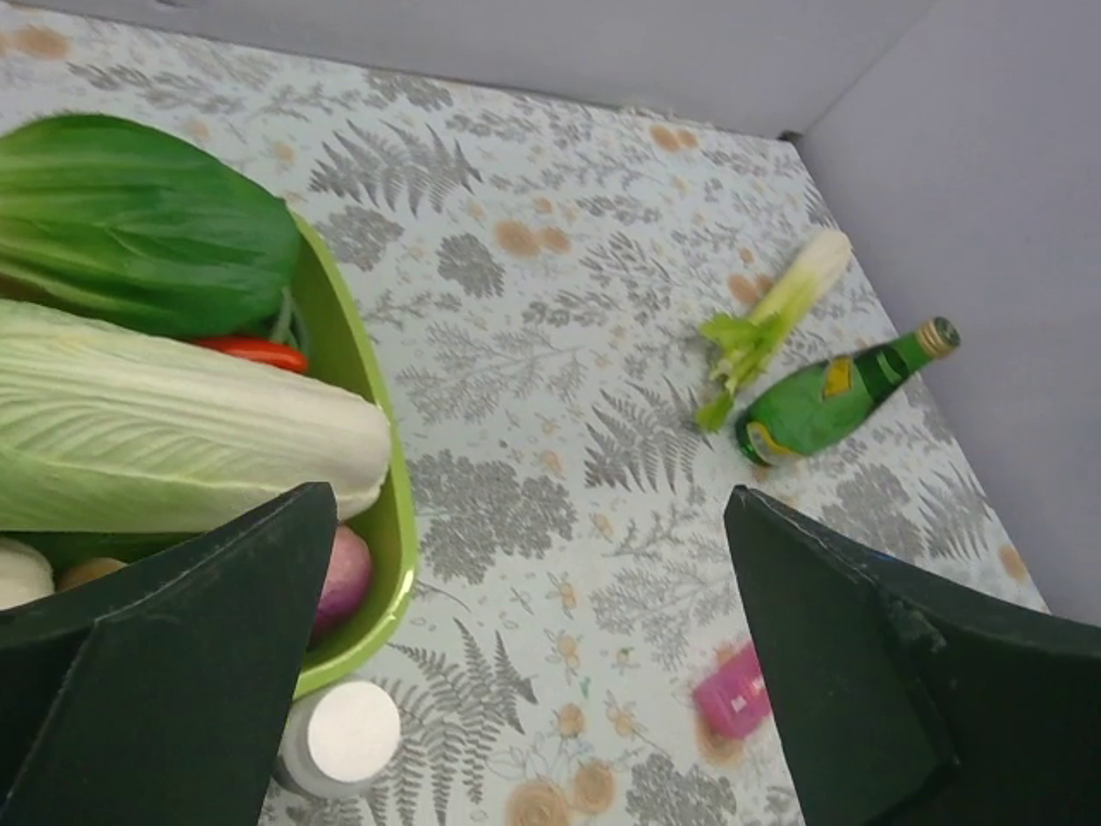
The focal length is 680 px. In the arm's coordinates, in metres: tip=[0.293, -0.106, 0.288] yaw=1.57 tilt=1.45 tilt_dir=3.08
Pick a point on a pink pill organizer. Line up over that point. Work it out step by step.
Pink pill organizer: pixel (731, 697)
Where the gripper would land: (333, 661)
Gap right in the image ≈ 0.283 m
Gap up in the image ≈ 0.018 m (measured in the arm's xy plane; from this camera angle, the point appears below the landing spot)
Image right, in the arm's axes = (cos(yaw), sin(yaw)) = (cos(1.57), sin(1.57)) = (0.001, 1.000)
Image up, in the arm's axes = (-sin(yaw), cos(yaw)) = (-1.000, 0.001)
Move = gap right · image right + gap up · image up = 0.283 · (0.001, 1.000) + 0.018 · (-1.000, 0.001) = (-0.018, 0.283) m
New position = tip + move = (0.293, -0.106) + (-0.018, 0.283) = (0.275, 0.177) m
Distance to move = √((-0.018)² + 0.283²) = 0.284 m
Lined up to begin with (within 0.02 m)? 0.284 ≥ 0.02, so no
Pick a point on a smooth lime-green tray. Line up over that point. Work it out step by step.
Smooth lime-green tray: pixel (341, 360)
Where the gripper would land: (333, 661)
Gap right in the image ≈ -0.019 m
Gap up in the image ≈ 0.163 m
Image right, in the arm's axes = (cos(yaw), sin(yaw)) = (cos(1.57), sin(1.57)) = (0.001, 1.000)
Image up, in the arm's axes = (-sin(yaw), cos(yaw)) = (-1.000, 0.001)
Move = gap right · image right + gap up · image up = -0.019 · (0.001, 1.000) + 0.163 · (-1.000, 0.001) = (-0.163, -0.019) m
New position = tip + move = (0.293, -0.106) + (-0.163, -0.019) = (0.130, -0.125) m
Distance to move = √((-0.163)² + (-0.019)²) = 0.164 m
Lined up to begin with (within 0.02 m)? 0.164 ≥ 0.02, so no
